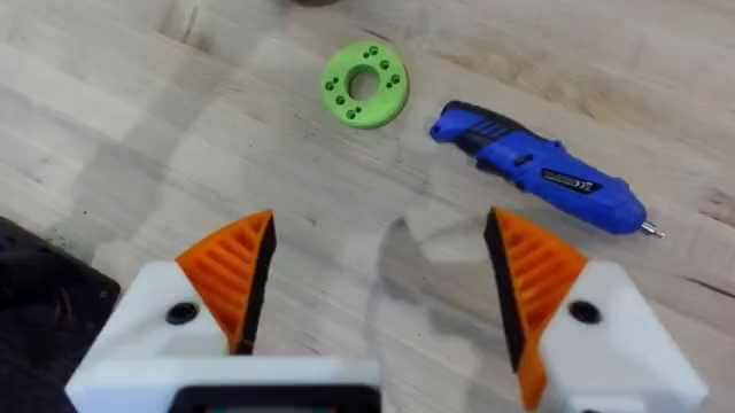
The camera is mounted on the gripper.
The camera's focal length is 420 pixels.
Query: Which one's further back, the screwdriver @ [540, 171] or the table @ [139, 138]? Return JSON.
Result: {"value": "table"}
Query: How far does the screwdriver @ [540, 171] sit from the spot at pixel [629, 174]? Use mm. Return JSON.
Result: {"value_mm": 100}
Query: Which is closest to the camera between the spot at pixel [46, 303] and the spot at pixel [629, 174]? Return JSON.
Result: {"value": "spot at pixel [629, 174]"}
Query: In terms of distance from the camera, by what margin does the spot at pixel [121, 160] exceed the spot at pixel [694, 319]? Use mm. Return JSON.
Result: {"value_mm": 117}
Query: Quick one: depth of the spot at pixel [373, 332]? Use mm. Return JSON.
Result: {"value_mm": 438}
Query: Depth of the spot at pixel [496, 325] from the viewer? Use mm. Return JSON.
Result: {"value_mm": 417}
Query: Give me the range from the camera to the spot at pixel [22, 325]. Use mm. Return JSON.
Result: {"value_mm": 498}
